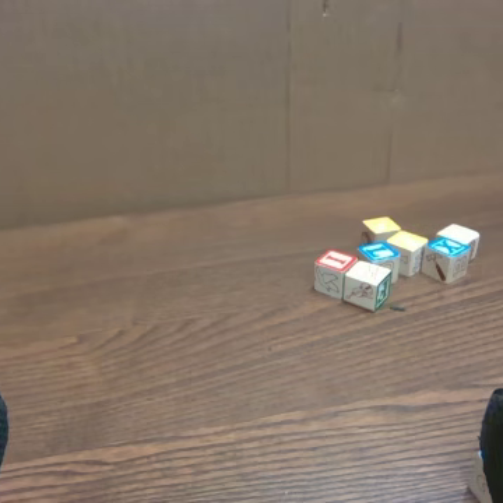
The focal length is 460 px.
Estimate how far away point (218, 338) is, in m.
0.376
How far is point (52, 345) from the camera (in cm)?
38.4
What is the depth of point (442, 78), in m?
0.601
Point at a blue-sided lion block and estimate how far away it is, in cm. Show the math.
Position in the image: (380, 253)
Endpoints: (367, 243), (397, 268)
Span in pixels = sqrt((397 - 367)^2 + (268 - 243)^2) = 39 px
Real span ≈ 3.6 cm
Depth = focal length * real span / span in pixels = 460 * 3.6 / 39 = 42.5 cm
